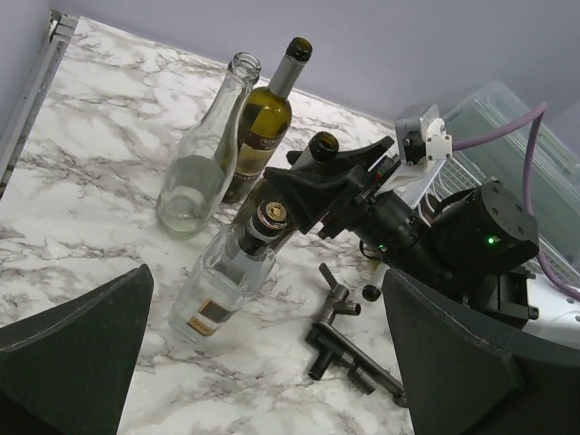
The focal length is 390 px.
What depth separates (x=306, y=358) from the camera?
576 mm

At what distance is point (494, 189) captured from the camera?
0.343m

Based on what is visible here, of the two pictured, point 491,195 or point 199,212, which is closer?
point 491,195

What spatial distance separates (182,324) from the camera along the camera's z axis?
48.9 cm

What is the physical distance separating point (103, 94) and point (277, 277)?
42.8 centimetres

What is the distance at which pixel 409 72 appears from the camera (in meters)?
0.911

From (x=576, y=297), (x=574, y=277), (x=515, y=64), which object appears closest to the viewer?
(x=576, y=297)

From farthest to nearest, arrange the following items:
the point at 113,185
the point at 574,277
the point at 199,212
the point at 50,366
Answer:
the point at 574,277, the point at 113,185, the point at 199,212, the point at 50,366

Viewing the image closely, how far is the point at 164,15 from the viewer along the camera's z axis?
2.504 feet

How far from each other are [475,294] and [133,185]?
49.1 centimetres

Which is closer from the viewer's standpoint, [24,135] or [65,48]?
[24,135]

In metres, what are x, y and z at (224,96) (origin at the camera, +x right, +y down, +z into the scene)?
(-0.067, -0.124, 0.404)

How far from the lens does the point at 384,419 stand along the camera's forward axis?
1.899ft

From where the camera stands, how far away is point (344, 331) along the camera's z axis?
62.9cm

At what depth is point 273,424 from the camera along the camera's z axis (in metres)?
0.506

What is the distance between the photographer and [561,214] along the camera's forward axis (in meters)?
0.792

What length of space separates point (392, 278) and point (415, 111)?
225 millimetres

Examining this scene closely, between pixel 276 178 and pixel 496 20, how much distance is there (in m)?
0.703

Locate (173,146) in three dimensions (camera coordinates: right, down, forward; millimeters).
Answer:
(-200, -122, 673)

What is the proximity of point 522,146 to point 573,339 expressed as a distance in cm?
54.4

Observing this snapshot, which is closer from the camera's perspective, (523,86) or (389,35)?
(389,35)

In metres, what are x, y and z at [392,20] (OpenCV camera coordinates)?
(0.208, -0.399, 0.802)

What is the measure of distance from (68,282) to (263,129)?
1.044 feet
